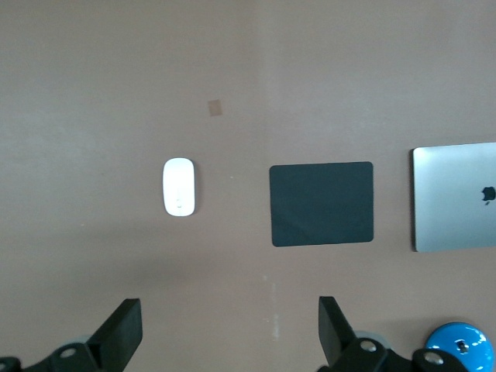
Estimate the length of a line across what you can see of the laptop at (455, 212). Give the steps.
True size: about 21.2 cm
Opposite edges: (454, 145), (456, 249)
Size in pixels = sqrt((456 - 454)^2 + (249 - 145)^2) = 104 px
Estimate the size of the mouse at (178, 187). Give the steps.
True size: about 11.3 cm
Opposite edges: (177, 157), (179, 215)
Size in pixels = sqrt((179 - 177)^2 + (215 - 157)^2) = 58 px
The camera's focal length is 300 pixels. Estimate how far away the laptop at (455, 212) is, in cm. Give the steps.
Distance from the camera = focal length * true size / size in pixels = 300 * 21.2 / 104 = 61.2 cm
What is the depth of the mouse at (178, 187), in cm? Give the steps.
Distance from the camera = focal length * true size / size in pixels = 300 * 11.3 / 58 = 58.4 cm
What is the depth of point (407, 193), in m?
0.603
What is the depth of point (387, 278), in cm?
61.8
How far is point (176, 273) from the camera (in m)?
0.604
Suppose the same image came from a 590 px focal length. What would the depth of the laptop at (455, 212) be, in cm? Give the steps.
Distance from the camera = focal length * true size / size in pixels = 590 * 21.2 / 104 = 120.3 cm
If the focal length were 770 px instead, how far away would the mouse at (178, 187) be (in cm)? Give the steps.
Distance from the camera = focal length * true size / size in pixels = 770 * 11.3 / 58 = 150.0 cm
